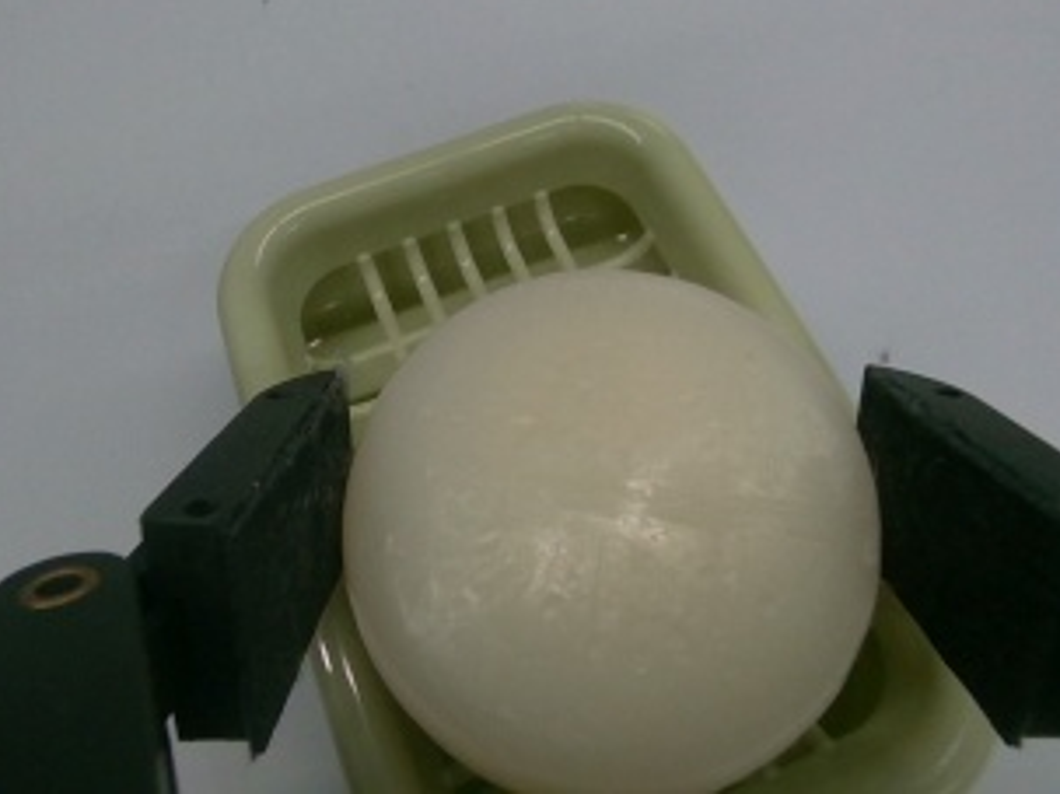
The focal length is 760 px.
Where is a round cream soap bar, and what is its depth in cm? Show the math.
Position in the image: (613, 522)
Edge pixels: (348, 533), (876, 533)
Size in pixels = 876 - 348 = 528 px
Real size ≈ 5.6 cm
Depth = focal length * real size / size in pixels = 760 * 5.6 / 528 = 8.1 cm
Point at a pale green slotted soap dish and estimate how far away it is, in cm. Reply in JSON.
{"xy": [564, 190], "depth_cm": 14.2}
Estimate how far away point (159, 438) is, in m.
0.147
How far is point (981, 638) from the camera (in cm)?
7.5
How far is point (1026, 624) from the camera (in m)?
0.069
